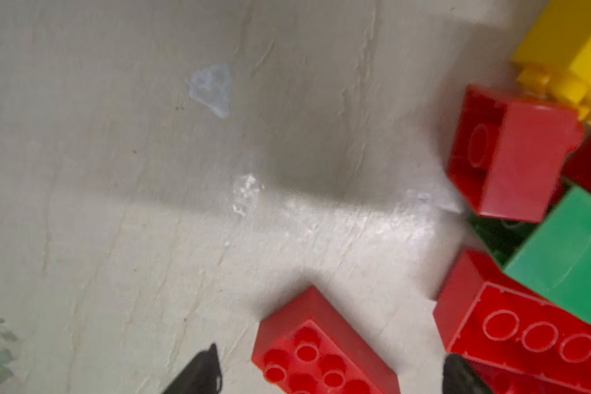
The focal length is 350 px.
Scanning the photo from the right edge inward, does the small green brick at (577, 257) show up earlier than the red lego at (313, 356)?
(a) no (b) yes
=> (b)
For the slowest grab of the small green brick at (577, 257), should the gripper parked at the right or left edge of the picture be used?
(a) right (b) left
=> (b)
